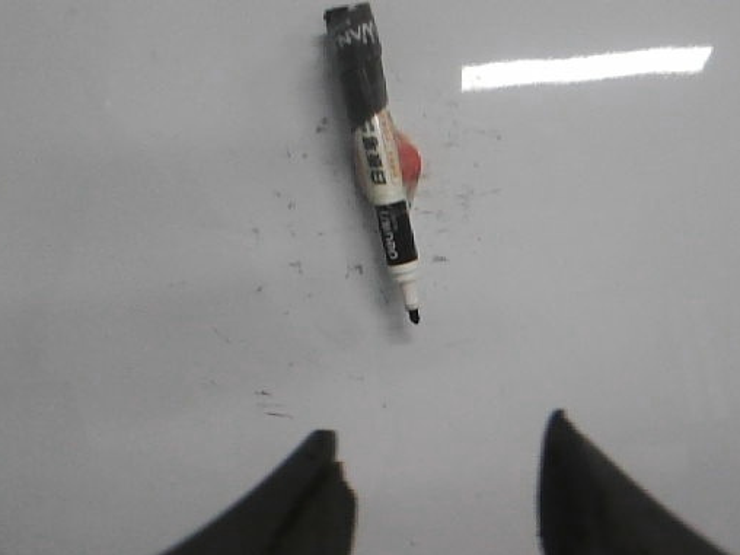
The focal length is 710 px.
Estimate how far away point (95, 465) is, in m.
0.360
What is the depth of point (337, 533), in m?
0.110
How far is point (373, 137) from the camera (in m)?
0.298
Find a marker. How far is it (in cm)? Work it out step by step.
Location: (351, 29)
Edges: (357, 169), (399, 160)
Span in the image = √((399 − 357)² + (169 − 160)²) = 43 px
Real span ≈ 1.8 cm
Depth = focal length × real span ÷ span in the image = 710 × 1.8 ÷ 43 = 29.7 cm
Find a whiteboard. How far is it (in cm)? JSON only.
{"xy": [672, 255], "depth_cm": 34.5}
